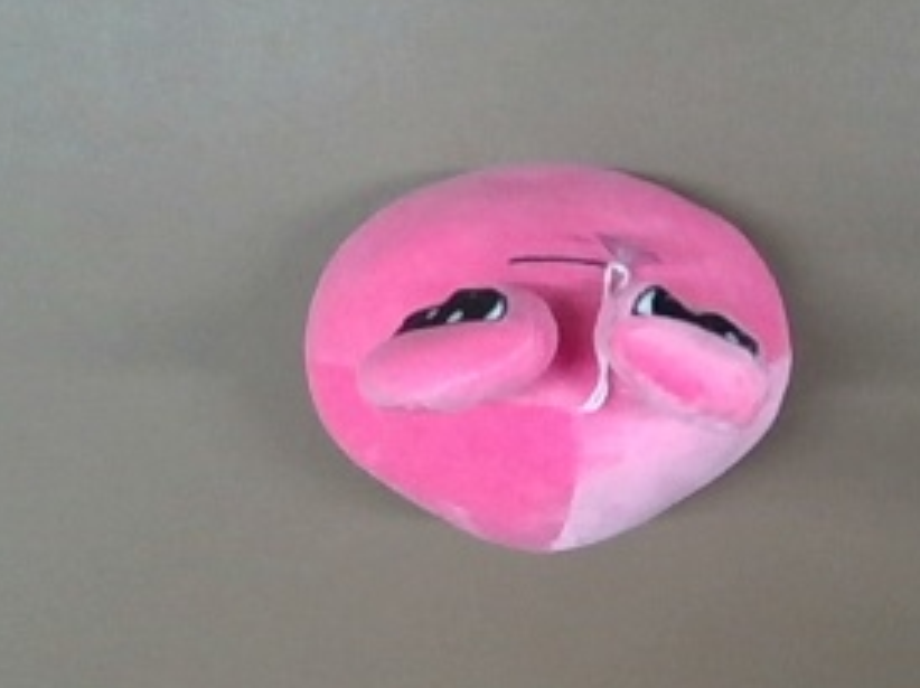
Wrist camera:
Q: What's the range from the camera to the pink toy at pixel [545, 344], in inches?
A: 16.1
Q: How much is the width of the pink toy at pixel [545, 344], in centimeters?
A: 17.7
